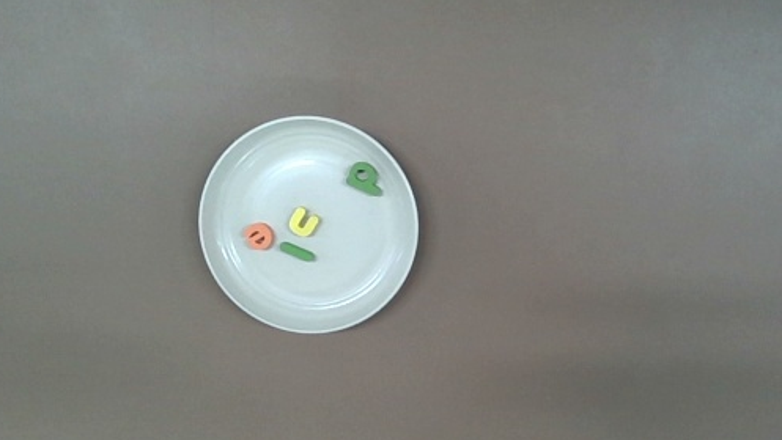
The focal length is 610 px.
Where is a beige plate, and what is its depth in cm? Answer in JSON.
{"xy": [257, 175], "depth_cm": 56.2}
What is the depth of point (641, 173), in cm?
56.6
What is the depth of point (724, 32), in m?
0.542
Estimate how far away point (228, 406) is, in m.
0.611
